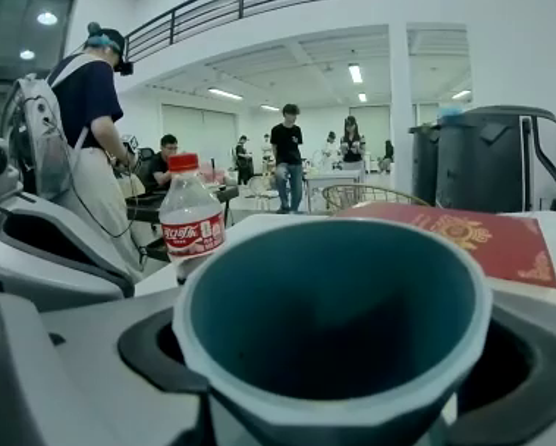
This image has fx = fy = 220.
From the lens, pixel (260,59) is about 11 feet away.
In terms of distance to the camera, between pixel (348,0) and pixel (455,209) the larger belongs to pixel (348,0).
Of pixel (213,19) and pixel (468,13), the one in front from the camera's view is pixel (468,13).
Judging by eye, pixel (167,3) is 10 feet from the camera.
The image puts pixel (197,115) at a depth of 19 feet.
Measured in 3D, the distance from pixel (260,59) to pixel (455,209) is 13 feet.
